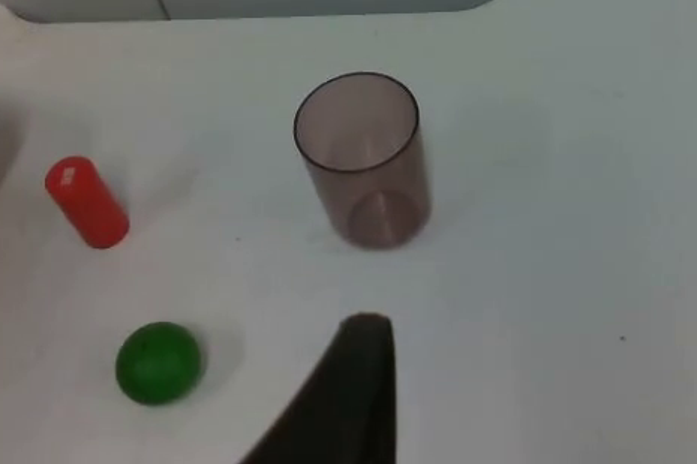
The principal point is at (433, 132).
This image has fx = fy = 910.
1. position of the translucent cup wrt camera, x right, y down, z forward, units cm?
-4.6, -0.4, 54.3
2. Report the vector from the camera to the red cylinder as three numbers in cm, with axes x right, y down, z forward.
-20.9, 3.3, 54.2
